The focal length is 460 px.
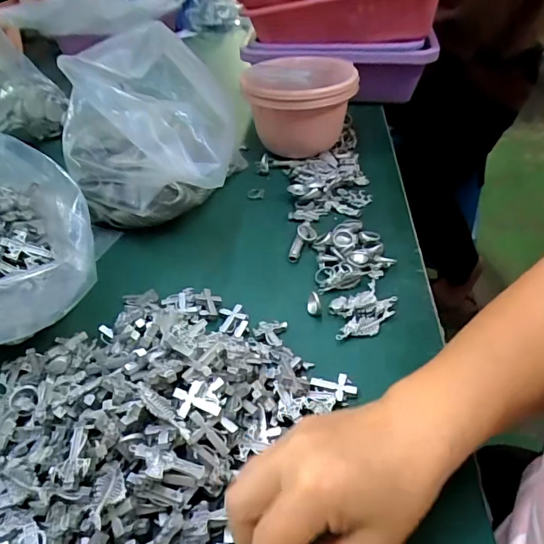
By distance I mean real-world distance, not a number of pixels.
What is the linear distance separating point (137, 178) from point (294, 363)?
247 mm

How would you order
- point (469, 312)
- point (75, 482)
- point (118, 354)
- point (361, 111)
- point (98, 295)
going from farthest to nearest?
point (469, 312) > point (361, 111) > point (98, 295) > point (118, 354) > point (75, 482)

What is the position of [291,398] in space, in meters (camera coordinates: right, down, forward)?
(0.014, 0.091, 0.330)

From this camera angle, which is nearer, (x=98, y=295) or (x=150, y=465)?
(x=150, y=465)

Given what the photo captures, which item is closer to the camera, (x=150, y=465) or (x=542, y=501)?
(x=542, y=501)

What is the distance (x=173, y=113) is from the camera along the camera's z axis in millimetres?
453

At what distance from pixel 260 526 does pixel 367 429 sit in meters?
0.072

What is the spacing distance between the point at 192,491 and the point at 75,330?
0.195 metres

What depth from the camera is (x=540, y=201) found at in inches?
62.11

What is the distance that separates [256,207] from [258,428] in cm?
29.7

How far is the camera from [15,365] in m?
0.375

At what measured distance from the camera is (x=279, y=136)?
2.061 ft

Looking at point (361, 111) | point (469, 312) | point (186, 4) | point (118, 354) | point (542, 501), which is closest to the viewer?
point (542, 501)

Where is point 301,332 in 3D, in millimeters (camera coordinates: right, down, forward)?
(26, 52, 398)

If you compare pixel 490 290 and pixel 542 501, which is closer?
pixel 542 501

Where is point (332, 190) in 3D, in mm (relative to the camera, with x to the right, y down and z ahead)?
(73, -98, 547)

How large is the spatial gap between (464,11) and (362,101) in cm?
22.0

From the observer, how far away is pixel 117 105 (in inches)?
17.07

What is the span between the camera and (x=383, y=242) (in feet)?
1.562

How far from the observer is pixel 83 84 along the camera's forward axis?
16.74 inches

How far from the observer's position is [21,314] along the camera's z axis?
362 mm

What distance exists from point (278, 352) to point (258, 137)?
386 millimetres
